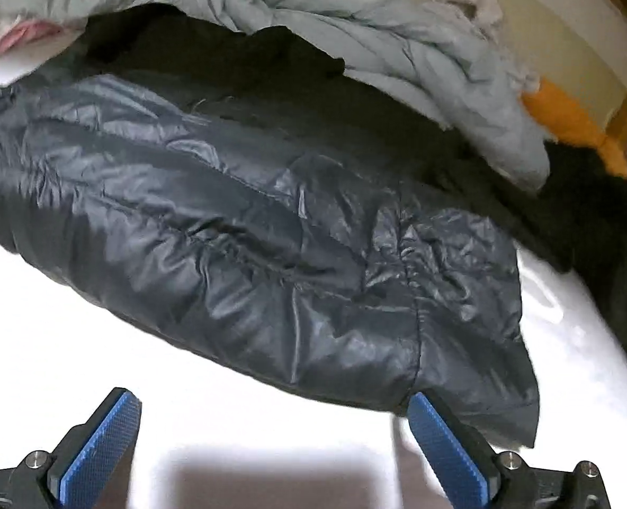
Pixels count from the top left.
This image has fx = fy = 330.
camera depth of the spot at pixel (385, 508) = 10 centimetres.
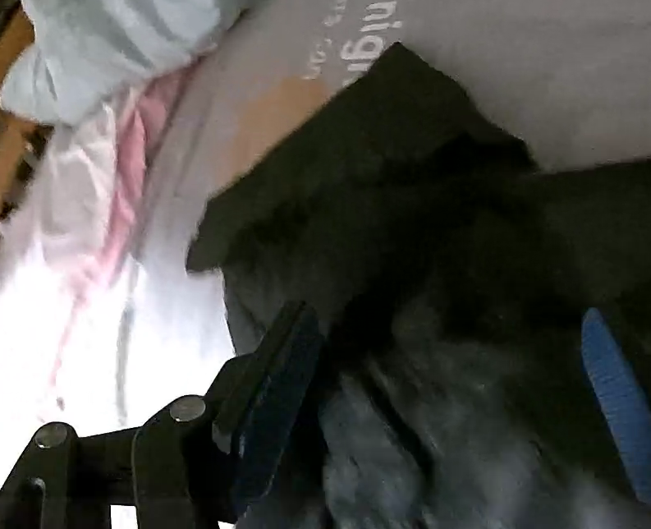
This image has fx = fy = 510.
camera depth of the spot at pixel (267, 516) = 22 centimetres.
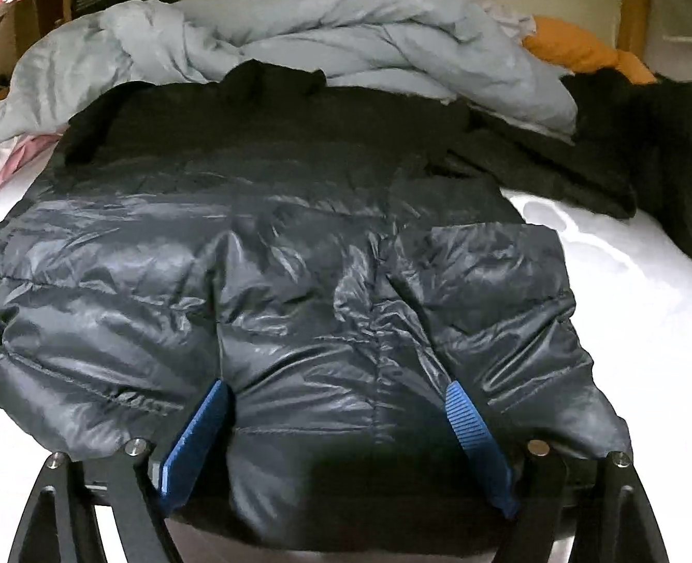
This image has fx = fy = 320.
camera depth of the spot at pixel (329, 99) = 38 centimetres.
